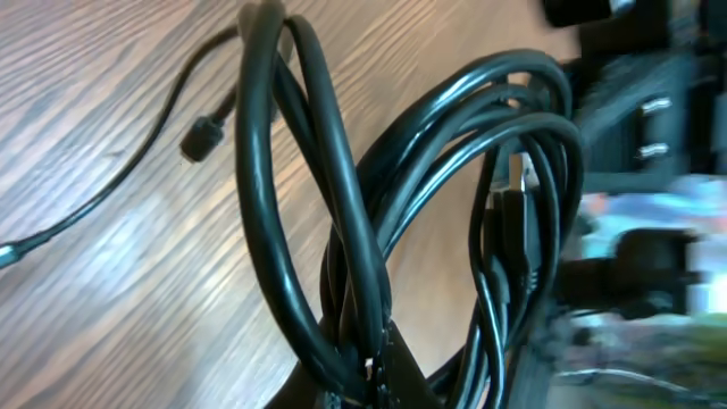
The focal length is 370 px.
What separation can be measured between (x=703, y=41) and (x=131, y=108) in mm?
346

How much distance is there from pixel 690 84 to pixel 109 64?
0.359 metres

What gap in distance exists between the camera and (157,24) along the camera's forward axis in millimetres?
299

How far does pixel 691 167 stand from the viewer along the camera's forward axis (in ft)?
0.595

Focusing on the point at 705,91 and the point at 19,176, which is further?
the point at 19,176

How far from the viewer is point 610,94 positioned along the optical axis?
0.162 metres

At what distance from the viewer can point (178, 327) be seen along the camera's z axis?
256mm

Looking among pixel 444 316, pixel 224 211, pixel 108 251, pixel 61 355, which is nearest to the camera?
pixel 61 355

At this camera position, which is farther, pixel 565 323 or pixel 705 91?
pixel 565 323

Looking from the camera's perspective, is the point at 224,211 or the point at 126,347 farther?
the point at 224,211

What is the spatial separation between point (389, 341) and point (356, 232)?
24 millimetres

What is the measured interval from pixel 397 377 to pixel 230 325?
0.803 feet

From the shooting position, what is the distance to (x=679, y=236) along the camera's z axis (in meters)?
0.365

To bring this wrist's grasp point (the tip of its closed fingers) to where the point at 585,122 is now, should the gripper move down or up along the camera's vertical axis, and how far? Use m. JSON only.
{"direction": "up", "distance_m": 0.070}

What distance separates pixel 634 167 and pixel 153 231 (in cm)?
29.4

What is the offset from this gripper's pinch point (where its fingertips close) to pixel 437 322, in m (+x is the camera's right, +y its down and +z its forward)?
(0.078, 0.090, 0.293)

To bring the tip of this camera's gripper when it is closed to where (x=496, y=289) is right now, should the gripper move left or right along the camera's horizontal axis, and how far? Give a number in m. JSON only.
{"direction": "right", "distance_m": 0.056}

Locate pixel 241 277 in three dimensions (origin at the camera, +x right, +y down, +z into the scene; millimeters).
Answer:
(-96, 57, 288)

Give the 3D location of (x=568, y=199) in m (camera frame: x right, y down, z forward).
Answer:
(0.088, -0.002, 0.158)

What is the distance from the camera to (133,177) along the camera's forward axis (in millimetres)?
263

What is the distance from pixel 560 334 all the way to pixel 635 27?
0.382 m

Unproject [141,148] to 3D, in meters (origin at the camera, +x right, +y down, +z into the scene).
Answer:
(-0.165, -0.042, 0.270)

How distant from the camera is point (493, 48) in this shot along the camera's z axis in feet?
1.937

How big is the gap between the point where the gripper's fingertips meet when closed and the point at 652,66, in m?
0.175

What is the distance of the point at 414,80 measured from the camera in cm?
46.1

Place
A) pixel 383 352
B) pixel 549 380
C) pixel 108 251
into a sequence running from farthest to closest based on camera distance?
pixel 549 380, pixel 108 251, pixel 383 352

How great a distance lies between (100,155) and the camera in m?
0.254
